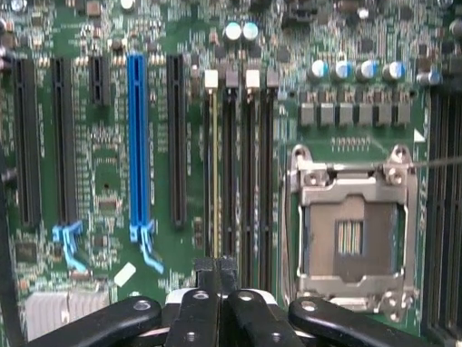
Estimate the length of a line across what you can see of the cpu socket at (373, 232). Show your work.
Real span: about 6.6 cm
Edges: (299, 232), (415, 232)
Span in pixels = 415 - 299 = 116 px
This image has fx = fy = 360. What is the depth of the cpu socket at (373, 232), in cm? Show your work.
Depth = focal length * real span / span in pixels = 360 * 6.6 / 116 = 20.5 cm
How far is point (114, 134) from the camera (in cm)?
19.7
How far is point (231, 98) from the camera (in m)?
0.189
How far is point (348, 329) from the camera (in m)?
0.084
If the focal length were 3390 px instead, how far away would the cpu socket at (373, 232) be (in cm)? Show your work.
Depth = focal length * real span / span in pixels = 3390 * 6.6 / 116 = 192.9 cm
